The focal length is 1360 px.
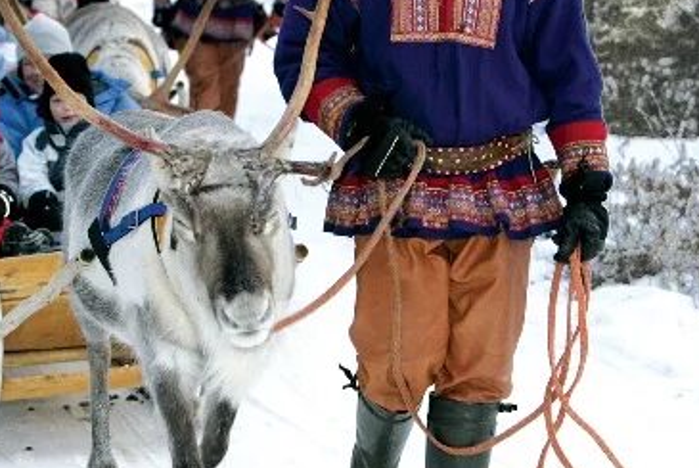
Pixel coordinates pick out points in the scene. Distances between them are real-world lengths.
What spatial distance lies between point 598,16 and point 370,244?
1550cm

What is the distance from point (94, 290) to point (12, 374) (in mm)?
1090

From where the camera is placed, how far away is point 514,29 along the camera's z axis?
3780mm

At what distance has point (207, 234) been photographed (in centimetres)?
351

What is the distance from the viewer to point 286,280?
3960 millimetres

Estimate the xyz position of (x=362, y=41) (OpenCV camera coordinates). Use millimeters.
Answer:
(39, -558, 3924)

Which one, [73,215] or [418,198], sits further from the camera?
[73,215]

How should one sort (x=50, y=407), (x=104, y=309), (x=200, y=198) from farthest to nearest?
(x=50, y=407) > (x=104, y=309) > (x=200, y=198)

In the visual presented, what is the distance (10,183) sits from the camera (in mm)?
6104

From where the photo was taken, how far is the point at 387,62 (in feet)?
12.6

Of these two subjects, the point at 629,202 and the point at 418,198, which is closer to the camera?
the point at 418,198

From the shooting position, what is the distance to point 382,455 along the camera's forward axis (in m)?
4.15

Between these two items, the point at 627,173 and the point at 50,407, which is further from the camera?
the point at 627,173

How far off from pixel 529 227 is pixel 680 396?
225cm

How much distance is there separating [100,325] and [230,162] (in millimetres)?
1464

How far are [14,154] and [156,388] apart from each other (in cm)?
264

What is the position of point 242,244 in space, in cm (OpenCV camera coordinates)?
(-28, 3, 348)

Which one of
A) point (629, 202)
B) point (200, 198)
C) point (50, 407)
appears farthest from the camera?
point (629, 202)

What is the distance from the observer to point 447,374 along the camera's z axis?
4.00m

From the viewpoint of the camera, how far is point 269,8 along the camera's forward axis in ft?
34.8

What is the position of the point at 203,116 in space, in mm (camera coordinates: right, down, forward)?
(-476, -385, 4415)

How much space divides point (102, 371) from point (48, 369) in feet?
1.65

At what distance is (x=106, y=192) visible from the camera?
4510mm
